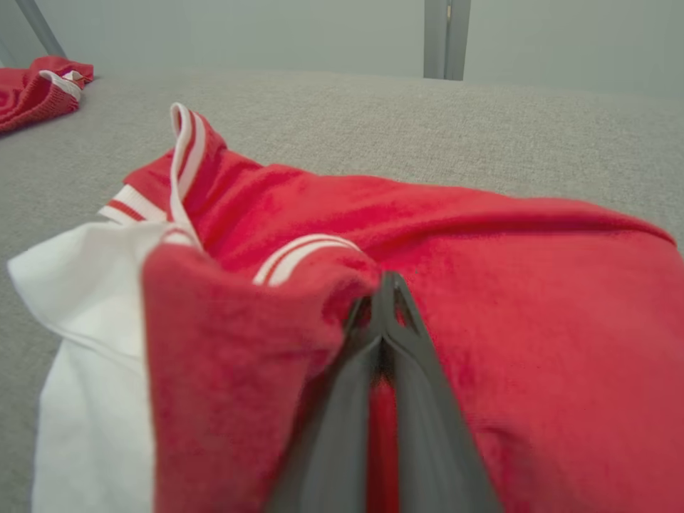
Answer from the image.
depth of pixel x=73, y=152
I need it in mm. No need to be exact.
279 millimeters.

What is the depth value of pixel x=142, y=97 in mm? No need to be exact.
350 millimeters.

what depth is pixel x=354, y=44 at
I need it in mm. No need to be exact.
638 millimeters.

distance from camera to pixel x=428, y=46 in mm? No need to be exact.
591 millimeters.

the depth at pixel x=229, y=99 in mm? No need to be exact.
318 millimeters.

